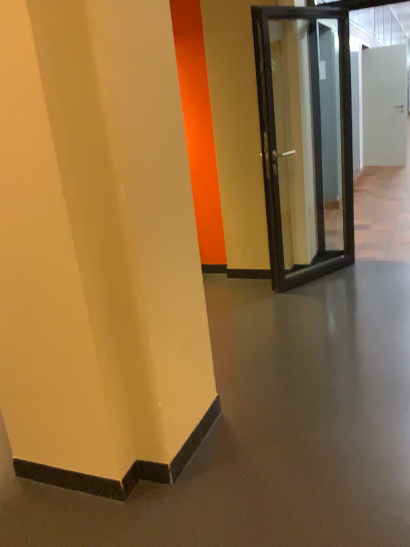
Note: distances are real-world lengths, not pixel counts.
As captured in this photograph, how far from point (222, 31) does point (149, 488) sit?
3221 millimetres

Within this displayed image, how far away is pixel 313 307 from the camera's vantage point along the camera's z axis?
366 cm

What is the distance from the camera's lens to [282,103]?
393cm

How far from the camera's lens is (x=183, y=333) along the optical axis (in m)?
2.20

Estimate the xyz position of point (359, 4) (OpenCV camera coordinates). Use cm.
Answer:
(116, -201, 386)

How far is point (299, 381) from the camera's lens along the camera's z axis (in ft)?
8.91

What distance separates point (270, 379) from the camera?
2.77m

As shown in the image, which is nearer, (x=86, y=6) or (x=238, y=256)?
(x=86, y=6)

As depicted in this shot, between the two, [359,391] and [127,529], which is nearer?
[127,529]

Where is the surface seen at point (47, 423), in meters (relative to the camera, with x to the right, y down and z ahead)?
(-0.63, 0.60, 2.08)

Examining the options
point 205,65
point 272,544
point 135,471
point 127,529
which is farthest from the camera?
point 205,65

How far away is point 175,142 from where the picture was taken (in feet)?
6.90

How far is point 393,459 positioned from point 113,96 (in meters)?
1.73

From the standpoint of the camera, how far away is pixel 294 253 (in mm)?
4326

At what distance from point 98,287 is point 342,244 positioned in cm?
300

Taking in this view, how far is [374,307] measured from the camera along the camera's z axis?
354cm

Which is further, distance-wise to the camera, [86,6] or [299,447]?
[299,447]

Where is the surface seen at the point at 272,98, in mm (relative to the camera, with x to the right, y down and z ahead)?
(508, -1308, 3874)

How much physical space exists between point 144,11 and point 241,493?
1.80 meters

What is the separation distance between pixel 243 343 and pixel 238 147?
1.68 metres

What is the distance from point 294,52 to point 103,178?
8.76 ft

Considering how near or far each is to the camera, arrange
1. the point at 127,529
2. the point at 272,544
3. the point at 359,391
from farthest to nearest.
the point at 359,391 → the point at 127,529 → the point at 272,544

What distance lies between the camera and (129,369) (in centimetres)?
197
